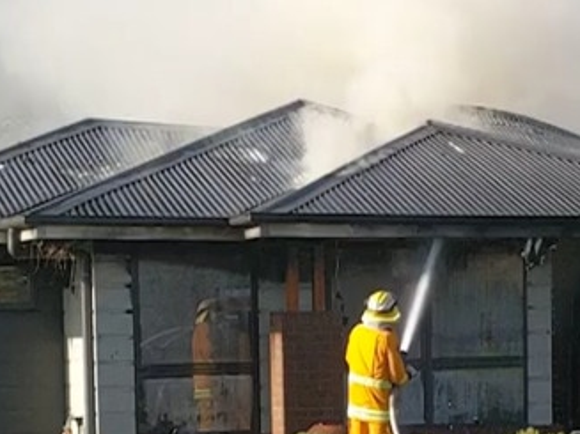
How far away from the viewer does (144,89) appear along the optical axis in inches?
1010

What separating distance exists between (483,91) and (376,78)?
2.34 m

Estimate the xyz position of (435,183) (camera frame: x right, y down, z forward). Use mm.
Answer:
(1429, -331, 14818)

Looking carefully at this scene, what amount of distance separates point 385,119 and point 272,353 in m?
4.39

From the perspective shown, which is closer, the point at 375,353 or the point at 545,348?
the point at 375,353

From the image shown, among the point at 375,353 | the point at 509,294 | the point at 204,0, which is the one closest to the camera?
the point at 375,353

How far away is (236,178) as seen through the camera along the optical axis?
1580cm

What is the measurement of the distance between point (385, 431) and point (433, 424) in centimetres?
215

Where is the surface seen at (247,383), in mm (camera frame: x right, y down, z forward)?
(-423, 1664, 15156)

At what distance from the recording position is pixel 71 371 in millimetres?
16331

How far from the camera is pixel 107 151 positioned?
1804cm

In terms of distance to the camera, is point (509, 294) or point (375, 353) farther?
point (509, 294)

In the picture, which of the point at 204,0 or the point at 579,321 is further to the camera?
the point at 204,0

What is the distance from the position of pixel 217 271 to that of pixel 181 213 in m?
0.88

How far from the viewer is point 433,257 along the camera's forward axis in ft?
49.6

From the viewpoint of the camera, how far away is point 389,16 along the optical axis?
20.3 metres

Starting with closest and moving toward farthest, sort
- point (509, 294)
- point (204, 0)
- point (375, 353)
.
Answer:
point (375, 353) → point (509, 294) → point (204, 0)

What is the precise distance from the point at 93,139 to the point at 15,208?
2.67 metres

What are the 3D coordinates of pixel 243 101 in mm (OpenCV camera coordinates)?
(-680, -1706, 22435)

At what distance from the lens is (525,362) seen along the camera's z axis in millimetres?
15184

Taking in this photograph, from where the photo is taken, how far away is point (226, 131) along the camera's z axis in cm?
1729

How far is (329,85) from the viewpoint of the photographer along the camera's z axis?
20.8 metres

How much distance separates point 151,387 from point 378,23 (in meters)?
7.33
